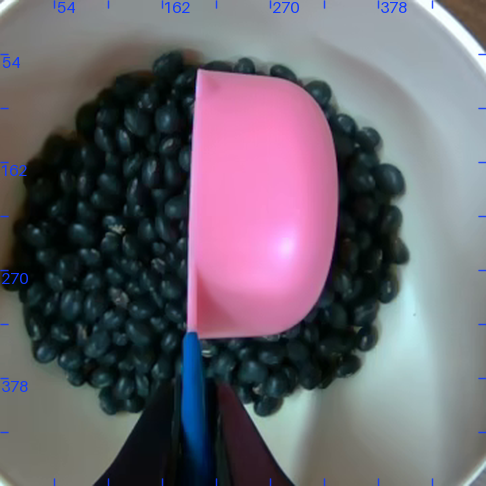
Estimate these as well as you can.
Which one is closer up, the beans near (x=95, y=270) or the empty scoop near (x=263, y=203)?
empty scoop
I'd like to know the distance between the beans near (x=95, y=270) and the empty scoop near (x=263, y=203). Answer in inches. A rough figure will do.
3
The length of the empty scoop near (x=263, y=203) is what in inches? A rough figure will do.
3
